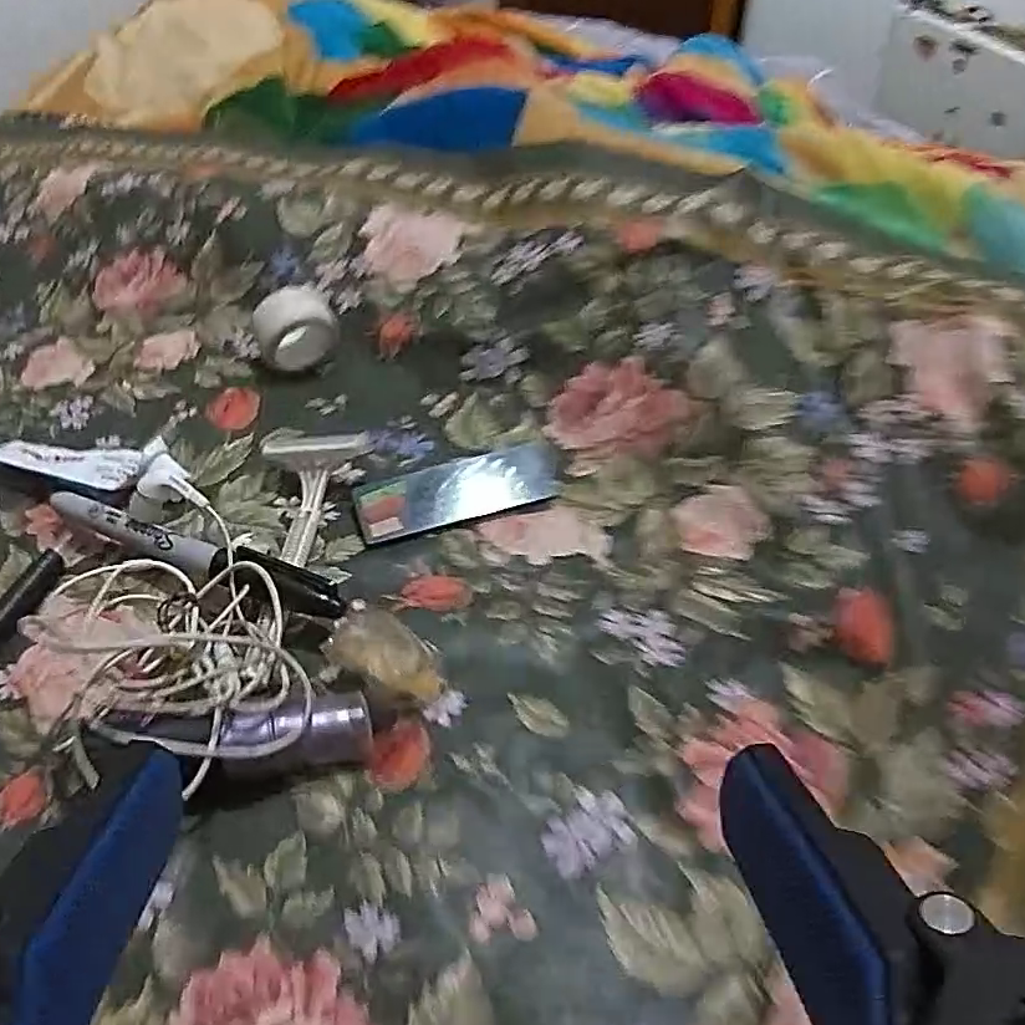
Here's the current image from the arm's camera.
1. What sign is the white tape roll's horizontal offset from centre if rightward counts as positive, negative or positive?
negative
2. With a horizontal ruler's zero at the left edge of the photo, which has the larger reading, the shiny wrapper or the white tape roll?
the shiny wrapper
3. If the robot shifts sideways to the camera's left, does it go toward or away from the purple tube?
toward
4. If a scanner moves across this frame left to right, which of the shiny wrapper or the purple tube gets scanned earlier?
the purple tube
